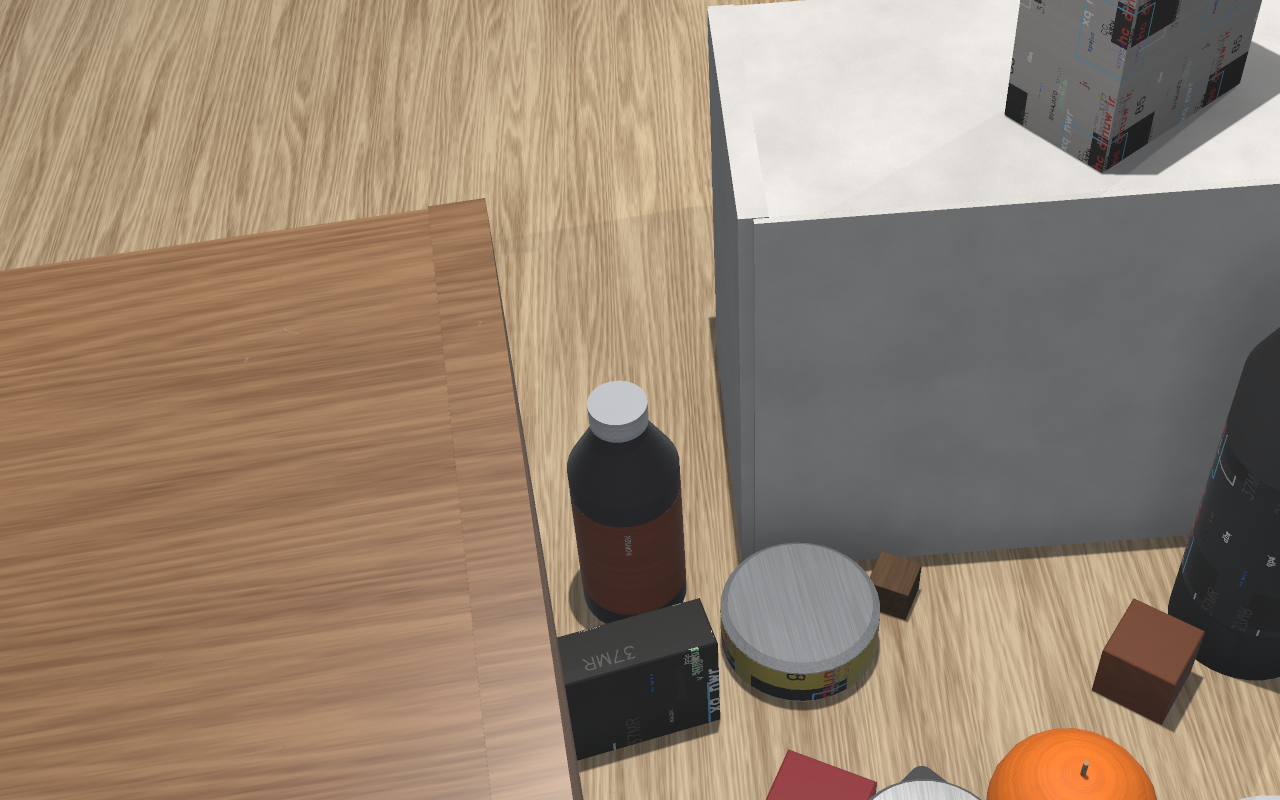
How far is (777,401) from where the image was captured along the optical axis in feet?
2.653

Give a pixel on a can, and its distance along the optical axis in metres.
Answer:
(799, 621), 0.842 metres

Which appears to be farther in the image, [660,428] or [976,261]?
[660,428]

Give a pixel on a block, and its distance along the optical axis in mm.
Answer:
[1147, 661], 809 mm

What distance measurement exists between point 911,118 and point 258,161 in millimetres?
593

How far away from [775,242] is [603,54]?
571mm

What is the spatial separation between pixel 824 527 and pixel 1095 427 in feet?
0.510

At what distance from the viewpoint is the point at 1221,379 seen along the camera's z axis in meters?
0.814

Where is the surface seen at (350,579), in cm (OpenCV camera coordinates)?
(-7.2, 4.5, 40.0)

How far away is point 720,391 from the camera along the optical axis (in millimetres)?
1005

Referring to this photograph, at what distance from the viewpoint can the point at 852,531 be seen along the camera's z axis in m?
0.890

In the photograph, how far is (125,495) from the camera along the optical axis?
0.423 m

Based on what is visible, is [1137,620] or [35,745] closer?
[35,745]

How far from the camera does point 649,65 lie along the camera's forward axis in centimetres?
124.4

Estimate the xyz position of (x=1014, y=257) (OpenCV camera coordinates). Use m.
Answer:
(0.174, -0.066, 0.745)

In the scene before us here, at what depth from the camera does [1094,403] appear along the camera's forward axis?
2.699 ft

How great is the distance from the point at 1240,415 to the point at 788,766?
10.78 inches

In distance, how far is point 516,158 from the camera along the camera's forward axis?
117.5cm

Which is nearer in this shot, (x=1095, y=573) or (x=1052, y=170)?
(x=1052, y=170)
